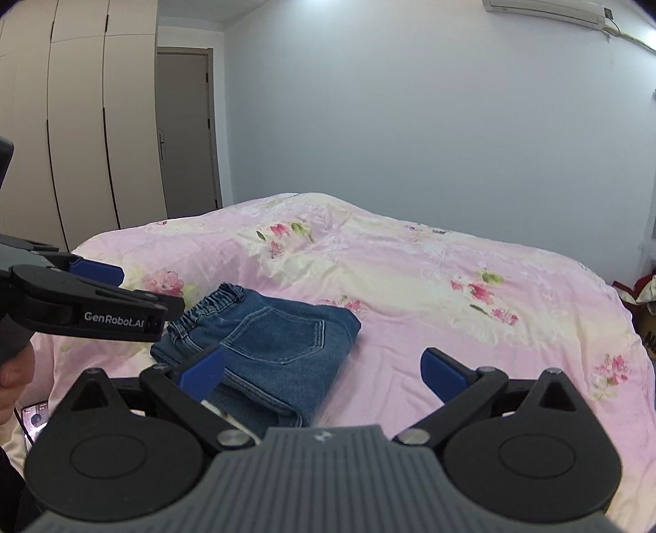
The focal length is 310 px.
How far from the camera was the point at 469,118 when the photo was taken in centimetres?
151.2

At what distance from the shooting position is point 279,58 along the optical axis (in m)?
2.108

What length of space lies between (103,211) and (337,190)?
179.0cm

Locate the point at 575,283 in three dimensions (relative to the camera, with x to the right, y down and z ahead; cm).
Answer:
(65.4, 1.7, 63.7)

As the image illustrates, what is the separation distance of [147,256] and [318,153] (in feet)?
6.334

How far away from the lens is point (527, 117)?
1311 mm

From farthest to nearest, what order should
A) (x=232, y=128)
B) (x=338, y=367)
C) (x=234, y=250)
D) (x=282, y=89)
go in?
(x=232, y=128) → (x=282, y=89) → (x=234, y=250) → (x=338, y=367)

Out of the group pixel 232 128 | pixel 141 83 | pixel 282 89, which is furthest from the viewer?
pixel 232 128

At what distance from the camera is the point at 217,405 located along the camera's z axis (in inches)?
16.13

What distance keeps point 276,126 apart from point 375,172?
1056 mm

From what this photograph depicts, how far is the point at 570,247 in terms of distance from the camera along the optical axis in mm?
1439

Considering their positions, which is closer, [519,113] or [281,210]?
[281,210]

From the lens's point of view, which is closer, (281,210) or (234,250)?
(234,250)

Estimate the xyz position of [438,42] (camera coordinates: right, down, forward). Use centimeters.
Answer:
(66.3, -147.0, 140.9)

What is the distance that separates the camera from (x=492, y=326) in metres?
0.553

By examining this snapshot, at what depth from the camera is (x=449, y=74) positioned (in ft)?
4.814

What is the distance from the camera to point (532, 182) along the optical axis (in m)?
1.441

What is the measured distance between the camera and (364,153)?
201.0 cm

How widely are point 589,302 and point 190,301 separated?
92.7 cm

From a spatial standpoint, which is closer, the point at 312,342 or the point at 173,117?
the point at 312,342

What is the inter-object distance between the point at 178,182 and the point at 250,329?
2.802 m

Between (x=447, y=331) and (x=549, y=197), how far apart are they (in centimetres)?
146.9

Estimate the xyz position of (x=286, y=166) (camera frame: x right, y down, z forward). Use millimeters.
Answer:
(-393, -948, 2481)
